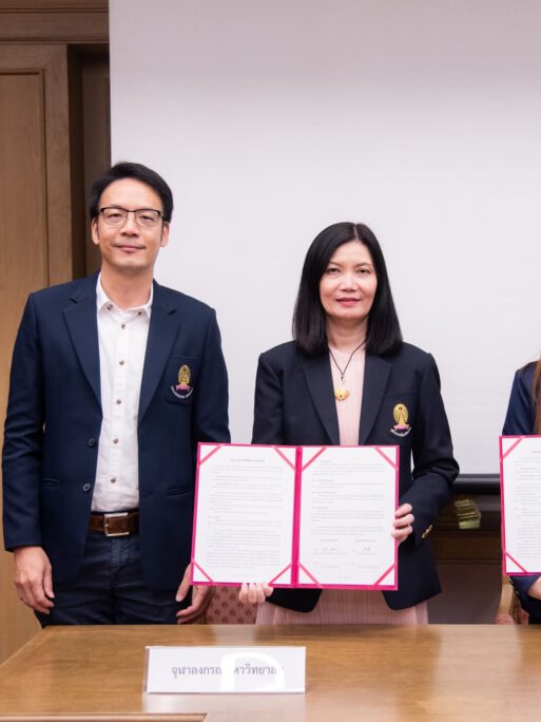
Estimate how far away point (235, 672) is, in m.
1.319
